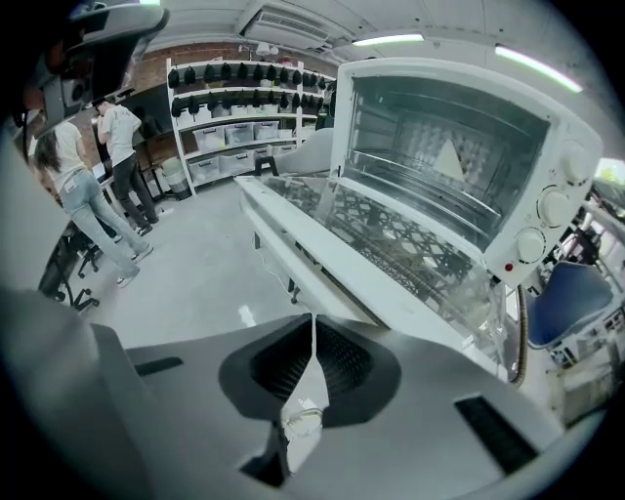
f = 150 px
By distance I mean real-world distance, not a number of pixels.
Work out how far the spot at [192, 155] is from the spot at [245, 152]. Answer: 81cm
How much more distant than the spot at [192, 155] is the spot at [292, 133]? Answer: 89cm
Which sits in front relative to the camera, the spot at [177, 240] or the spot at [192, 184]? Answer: the spot at [177, 240]
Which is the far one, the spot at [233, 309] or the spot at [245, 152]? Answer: the spot at [245, 152]
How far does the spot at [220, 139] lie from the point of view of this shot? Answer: 167cm
